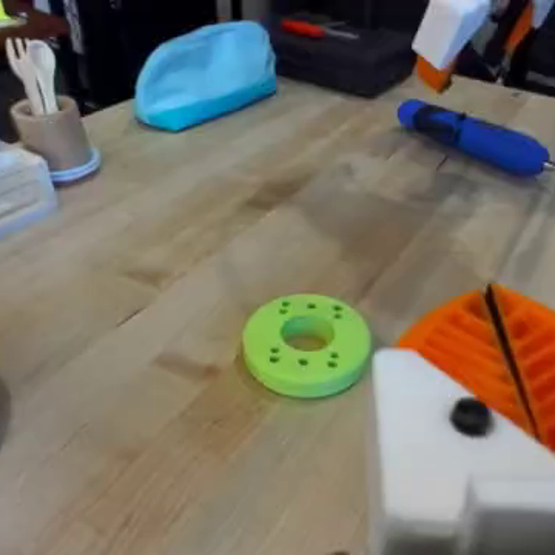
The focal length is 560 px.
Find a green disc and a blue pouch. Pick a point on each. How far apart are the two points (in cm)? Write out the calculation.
Green disc: at (307, 336), depth ~ 40.8 cm
Blue pouch: at (207, 74), depth ~ 70.0 cm
Offset in the image plane ~ 33.2 cm
Depth offset = 70.0 - 40.8 = 29.2 cm
Straight-line distance = sqrt(offset in the image plane**2 + depth offset**2) = sqrt(33.2**2 + 29.2**2) = 44.2 cm
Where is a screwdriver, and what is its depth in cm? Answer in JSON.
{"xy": [501, 147], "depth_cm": 63.8}
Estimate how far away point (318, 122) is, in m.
0.736
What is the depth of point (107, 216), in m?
0.520
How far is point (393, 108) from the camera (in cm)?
79.8
